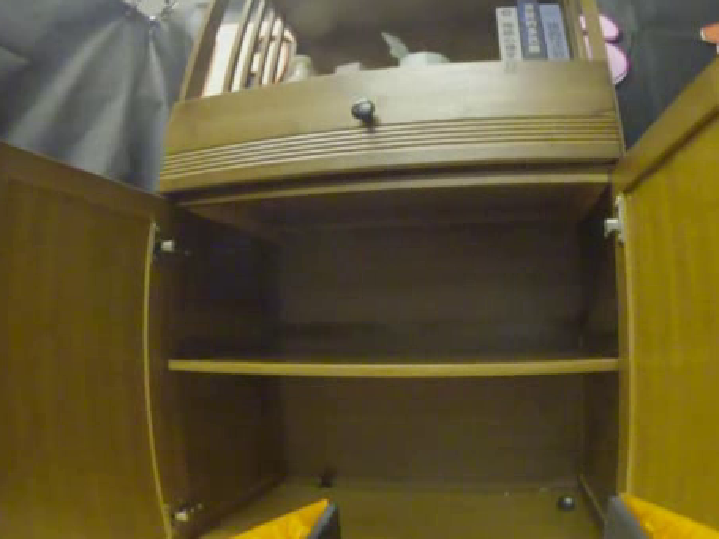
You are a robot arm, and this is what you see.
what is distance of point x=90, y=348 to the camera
approx. 535mm
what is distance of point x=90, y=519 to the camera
approx. 478mm
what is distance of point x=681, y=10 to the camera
approx. 920mm
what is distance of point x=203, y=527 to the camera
approx. 641mm
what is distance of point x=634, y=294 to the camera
approx. 443mm
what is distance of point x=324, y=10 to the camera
approx. 991mm
